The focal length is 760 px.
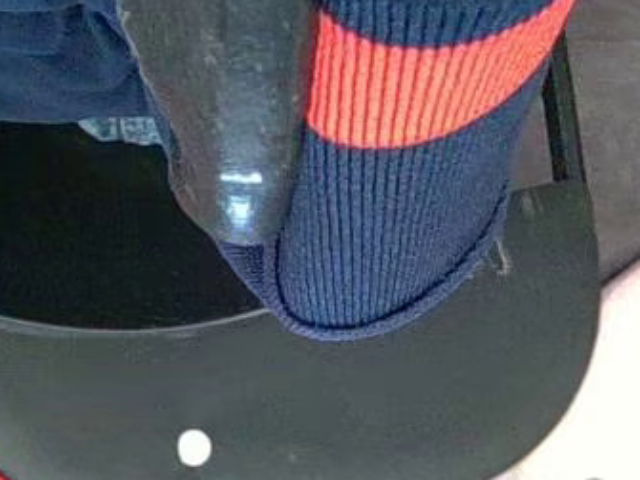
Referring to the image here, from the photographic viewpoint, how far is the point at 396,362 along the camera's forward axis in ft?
1.451

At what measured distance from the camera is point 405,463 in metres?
0.438

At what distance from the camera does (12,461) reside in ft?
1.333

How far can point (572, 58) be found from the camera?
27.11 inches

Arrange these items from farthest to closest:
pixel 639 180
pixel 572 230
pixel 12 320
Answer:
pixel 639 180 > pixel 572 230 > pixel 12 320

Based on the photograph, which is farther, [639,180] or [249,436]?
[639,180]

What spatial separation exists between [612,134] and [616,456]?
1.052 feet

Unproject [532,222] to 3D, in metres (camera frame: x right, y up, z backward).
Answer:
(0.128, 0.010, -0.472)

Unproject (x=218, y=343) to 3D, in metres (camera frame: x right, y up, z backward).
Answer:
(-0.057, -0.058, -0.423)

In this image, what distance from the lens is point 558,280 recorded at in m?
0.467

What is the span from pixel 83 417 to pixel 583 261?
30.9 centimetres

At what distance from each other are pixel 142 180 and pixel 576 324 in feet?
0.880

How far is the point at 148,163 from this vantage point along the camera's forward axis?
0.419 metres

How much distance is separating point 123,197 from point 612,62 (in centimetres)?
48.0

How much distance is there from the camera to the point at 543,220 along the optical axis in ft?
1.554

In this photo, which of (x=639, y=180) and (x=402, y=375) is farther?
(x=639, y=180)

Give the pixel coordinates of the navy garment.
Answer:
(415,138)

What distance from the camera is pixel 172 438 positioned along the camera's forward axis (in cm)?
41.2
